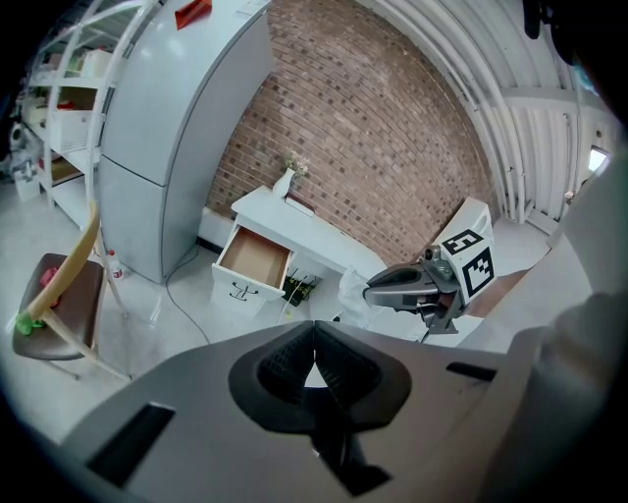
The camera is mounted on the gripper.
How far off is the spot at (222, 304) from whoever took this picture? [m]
It's 0.949m away.
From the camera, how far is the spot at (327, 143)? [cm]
It's 101.2cm away.
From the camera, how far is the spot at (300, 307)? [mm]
The depth is 1453mm.
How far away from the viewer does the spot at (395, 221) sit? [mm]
The spot at (395, 221) sits about 1452mm away.
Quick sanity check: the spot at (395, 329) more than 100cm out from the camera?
yes
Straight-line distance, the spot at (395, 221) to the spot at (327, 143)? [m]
Roughly 1.027m.
